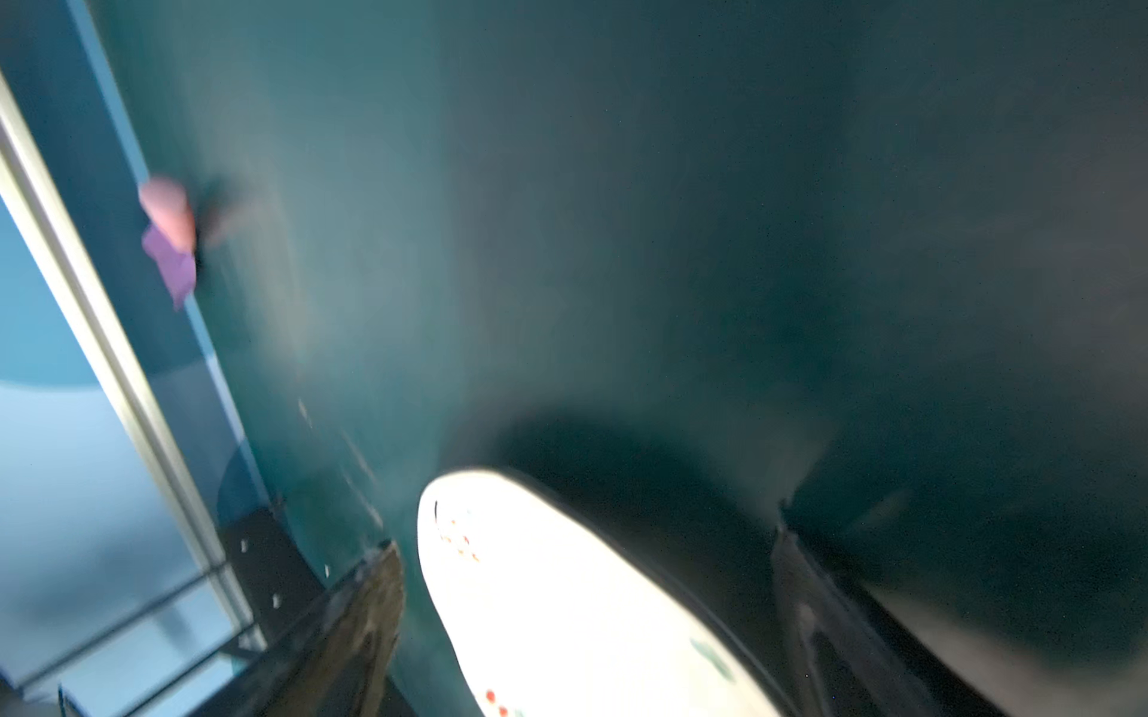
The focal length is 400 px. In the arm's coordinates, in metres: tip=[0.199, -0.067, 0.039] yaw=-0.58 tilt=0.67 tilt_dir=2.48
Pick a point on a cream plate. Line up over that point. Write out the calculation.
Cream plate: pixel (559, 609)
Going straight down, the gripper lands at: (634, 483)
Error right in the picture ≈ -0.028 m
Error up in the picture ≈ -0.074 m
Picture right, in the arm's axes = (cos(yaw), sin(yaw)) = (cos(-0.58), sin(-0.58)) = (0.836, -0.548)
Picture up, in the arm's axes = (-sin(yaw), cos(yaw)) = (0.548, 0.836)
Move = error right · picture right + error up · picture up = -0.028 · (0.836, -0.548) + (-0.074) · (0.548, 0.836) = (-0.064, -0.047) m
Goal = tip + move = (0.199, -0.067) + (-0.064, -0.047) = (0.135, -0.114) m
Distance to move = √((-0.064)² + (-0.047)²) = 0.079 m
Already lined up (within 0.02 m)? 0.079 ≥ 0.02, so no
